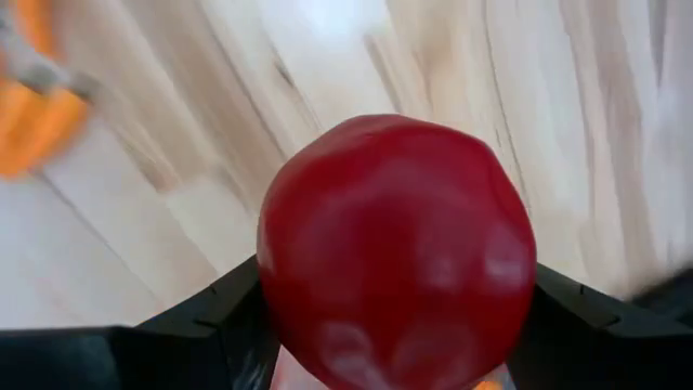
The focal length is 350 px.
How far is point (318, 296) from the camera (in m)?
0.067
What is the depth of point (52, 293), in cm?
21.9
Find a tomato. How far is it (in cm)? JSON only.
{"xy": [397, 248], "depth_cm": 6.5}
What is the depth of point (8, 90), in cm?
17.4
